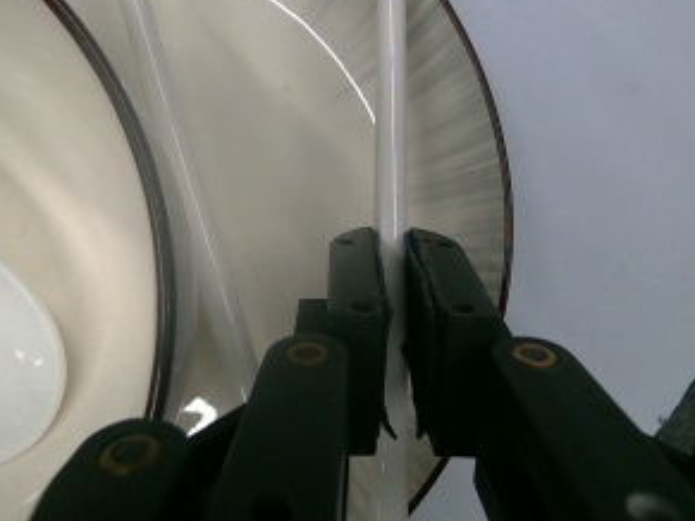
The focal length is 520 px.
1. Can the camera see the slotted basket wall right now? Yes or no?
No
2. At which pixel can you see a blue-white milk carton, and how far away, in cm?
No blue-white milk carton in view
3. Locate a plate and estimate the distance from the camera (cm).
(466, 192), 11.7 centimeters
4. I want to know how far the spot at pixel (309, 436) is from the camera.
Around 5.7 centimeters
